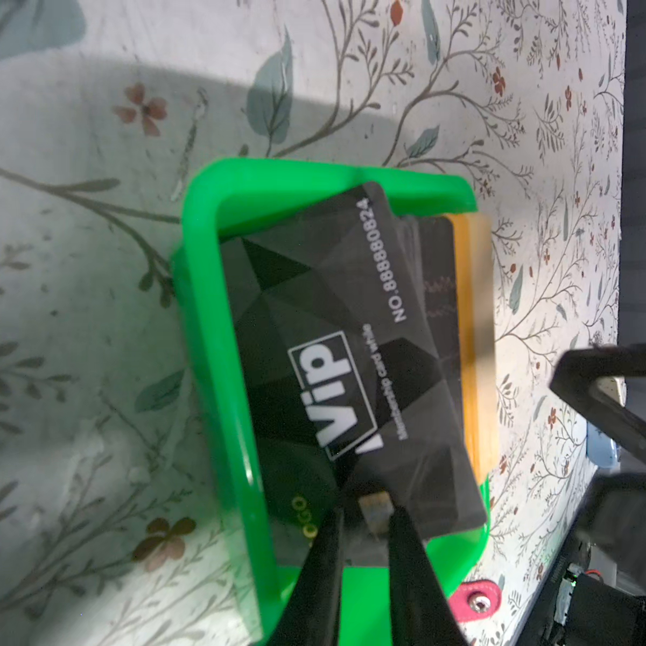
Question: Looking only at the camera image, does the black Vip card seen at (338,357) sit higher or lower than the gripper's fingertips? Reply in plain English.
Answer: In the camera image, the black Vip card seen at (338,357) appears higher than the gripper's fingertips.

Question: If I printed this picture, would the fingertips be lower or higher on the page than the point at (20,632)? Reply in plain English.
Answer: In the picture, the fingertips appear higher than the point at (20,632).

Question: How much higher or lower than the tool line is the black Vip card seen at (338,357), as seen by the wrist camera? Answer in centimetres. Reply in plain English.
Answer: According to the wrist camera, the black Vip card seen at (338,357) sits relative to the claw's center line at 4.3 centimetres up.

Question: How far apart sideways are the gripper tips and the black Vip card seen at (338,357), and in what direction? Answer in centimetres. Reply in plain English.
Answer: The horizontal offset in the image from the tool tip to the black Vip card seen at (338,357) is 0.5 centimetres to the left.

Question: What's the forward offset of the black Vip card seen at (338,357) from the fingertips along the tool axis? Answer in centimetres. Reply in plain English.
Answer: Looking down the gripper's axis, the fingertips are behind the black Vip card seen at (338,357) by 1.2 centimetres.

